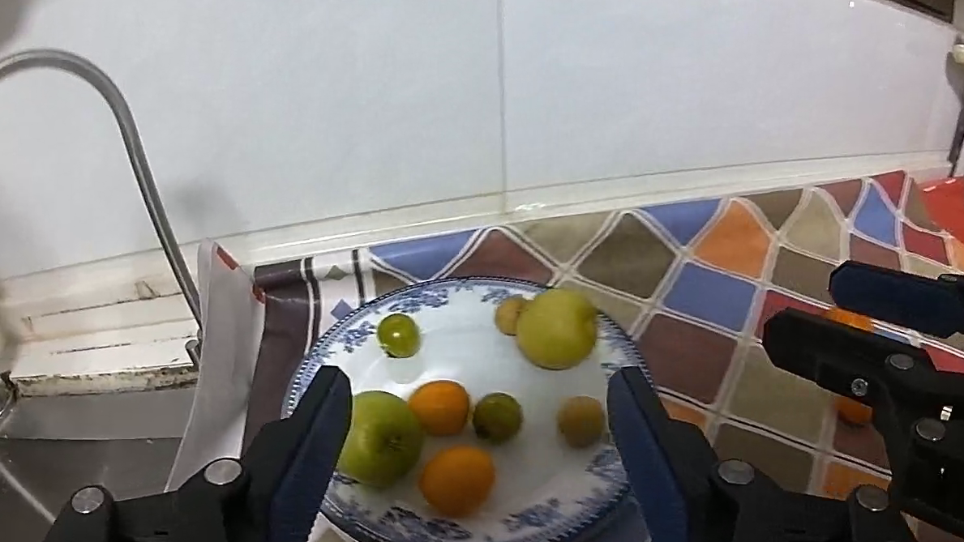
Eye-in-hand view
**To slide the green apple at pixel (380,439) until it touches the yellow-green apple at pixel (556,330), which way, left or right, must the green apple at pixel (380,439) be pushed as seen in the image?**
right

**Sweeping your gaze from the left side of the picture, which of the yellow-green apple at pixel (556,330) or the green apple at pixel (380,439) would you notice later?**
the yellow-green apple

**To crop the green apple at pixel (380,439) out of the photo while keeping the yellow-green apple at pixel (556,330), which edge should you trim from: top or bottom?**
bottom

